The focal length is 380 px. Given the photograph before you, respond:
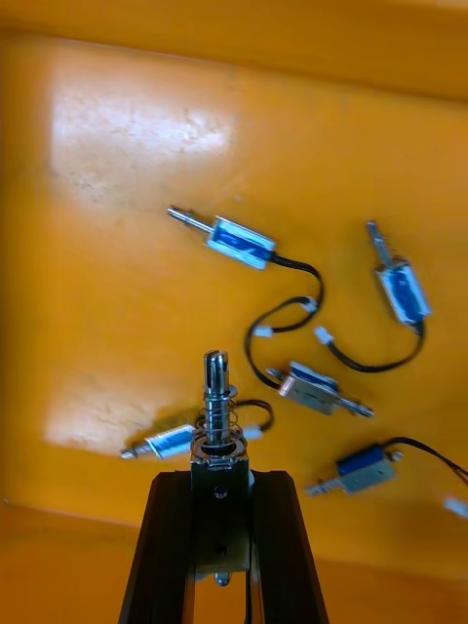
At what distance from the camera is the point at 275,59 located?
162 mm

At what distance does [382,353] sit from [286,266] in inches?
2.76

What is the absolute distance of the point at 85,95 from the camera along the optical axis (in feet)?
0.587

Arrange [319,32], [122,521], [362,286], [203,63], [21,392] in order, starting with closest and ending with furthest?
1. [319,32]
2. [203,63]
3. [362,286]
4. [21,392]
5. [122,521]

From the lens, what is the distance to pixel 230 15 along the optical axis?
13.4 centimetres

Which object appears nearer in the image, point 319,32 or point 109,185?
point 319,32

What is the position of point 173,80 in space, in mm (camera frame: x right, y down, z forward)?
(-24, -103, 175)

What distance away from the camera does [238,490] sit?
0.310ft

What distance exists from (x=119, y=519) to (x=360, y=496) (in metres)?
0.151

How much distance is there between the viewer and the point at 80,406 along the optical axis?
0.222 metres

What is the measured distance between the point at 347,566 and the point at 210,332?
0.584ft

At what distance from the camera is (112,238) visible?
19.6cm

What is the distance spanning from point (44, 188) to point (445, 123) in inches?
7.64

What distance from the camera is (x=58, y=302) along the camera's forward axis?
20.6cm

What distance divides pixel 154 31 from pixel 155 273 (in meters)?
0.106

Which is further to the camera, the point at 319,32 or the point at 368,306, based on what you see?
the point at 368,306

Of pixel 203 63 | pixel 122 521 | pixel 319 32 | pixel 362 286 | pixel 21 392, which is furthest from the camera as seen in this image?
pixel 122 521

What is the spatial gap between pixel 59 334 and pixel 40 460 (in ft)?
0.282

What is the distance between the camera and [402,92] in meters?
0.171

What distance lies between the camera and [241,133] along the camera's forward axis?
0.589ft

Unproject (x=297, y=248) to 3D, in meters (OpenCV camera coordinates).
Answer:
(0.037, -0.027, 0.192)

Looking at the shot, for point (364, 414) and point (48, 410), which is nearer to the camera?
point (364, 414)

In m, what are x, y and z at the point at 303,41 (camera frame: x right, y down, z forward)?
(0.030, -0.099, 0.144)
